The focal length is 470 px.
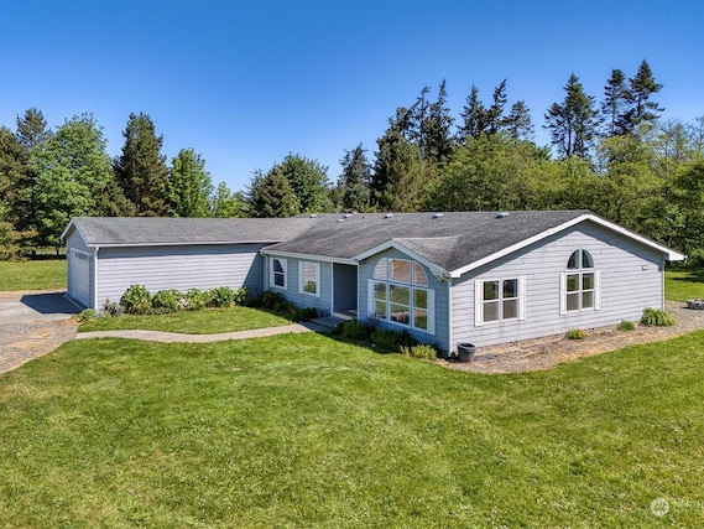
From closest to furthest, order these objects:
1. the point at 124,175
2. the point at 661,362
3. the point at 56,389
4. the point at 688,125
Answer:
the point at 56,389 < the point at 661,362 < the point at 688,125 < the point at 124,175

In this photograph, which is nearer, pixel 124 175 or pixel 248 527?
pixel 248 527

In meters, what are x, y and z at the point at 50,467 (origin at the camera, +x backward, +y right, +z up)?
(-5.92, -3.84, -2.58)

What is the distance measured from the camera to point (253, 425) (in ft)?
23.6

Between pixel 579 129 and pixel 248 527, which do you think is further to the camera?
pixel 579 129

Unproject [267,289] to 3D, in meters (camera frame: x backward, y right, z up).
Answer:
(-19.66, -3.54, -1.04)

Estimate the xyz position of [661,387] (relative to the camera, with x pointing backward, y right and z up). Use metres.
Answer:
(-8.87, 5.80, -2.30)

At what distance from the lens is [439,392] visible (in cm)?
868

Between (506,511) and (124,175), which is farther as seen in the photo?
(124,175)

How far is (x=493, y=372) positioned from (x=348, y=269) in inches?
292

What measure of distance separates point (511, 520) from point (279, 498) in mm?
2487

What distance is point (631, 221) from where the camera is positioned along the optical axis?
98.8 ft

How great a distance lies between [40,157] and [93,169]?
4.07 m

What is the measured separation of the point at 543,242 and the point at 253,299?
1153 centimetres

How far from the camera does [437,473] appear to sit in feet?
18.9

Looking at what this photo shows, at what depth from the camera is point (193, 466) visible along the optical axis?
5.97 m

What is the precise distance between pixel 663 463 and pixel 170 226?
17.9 m

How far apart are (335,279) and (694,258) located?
28.6 m

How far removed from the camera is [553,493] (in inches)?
209

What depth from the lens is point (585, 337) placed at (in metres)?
12.8

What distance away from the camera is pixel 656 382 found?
9.13 metres

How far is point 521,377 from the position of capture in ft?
31.3

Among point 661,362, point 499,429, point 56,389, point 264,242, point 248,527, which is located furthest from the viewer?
point 264,242
